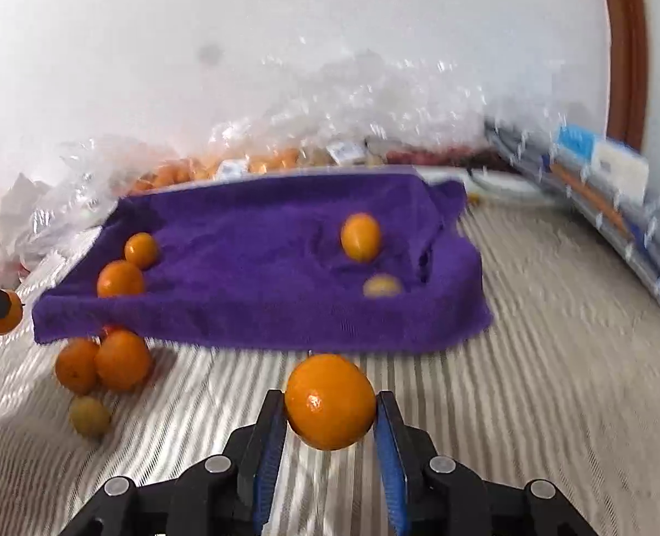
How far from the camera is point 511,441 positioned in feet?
0.444

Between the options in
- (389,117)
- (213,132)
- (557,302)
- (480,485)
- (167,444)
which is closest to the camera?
(480,485)

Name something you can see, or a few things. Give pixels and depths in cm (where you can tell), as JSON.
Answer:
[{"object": "yellowish fruit", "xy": [380, 285]}, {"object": "small greenish fruit", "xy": [88, 416], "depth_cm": 14.9}, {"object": "folded grey checked cloth", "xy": [652, 227]}, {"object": "towel", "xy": [240, 249], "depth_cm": 30.0}]

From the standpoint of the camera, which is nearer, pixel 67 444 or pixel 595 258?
pixel 67 444

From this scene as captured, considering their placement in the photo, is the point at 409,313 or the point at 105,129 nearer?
the point at 409,313

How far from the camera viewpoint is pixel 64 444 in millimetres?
146

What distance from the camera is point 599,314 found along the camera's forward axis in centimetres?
19.7

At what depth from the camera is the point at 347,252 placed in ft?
0.847

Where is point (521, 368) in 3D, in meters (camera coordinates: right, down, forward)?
(0.115, 0.056, 0.172)

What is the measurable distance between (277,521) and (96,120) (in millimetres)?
691

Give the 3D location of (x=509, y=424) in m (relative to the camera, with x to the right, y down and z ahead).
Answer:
(0.094, 0.078, 0.143)

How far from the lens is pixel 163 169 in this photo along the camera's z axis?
47.8 cm

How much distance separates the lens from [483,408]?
155 millimetres

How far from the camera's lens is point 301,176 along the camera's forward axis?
0.356 m

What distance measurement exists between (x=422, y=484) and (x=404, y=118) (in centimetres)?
44.0

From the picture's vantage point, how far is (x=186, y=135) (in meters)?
0.508

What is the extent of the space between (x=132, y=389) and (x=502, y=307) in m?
0.260

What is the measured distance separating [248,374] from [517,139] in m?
0.358
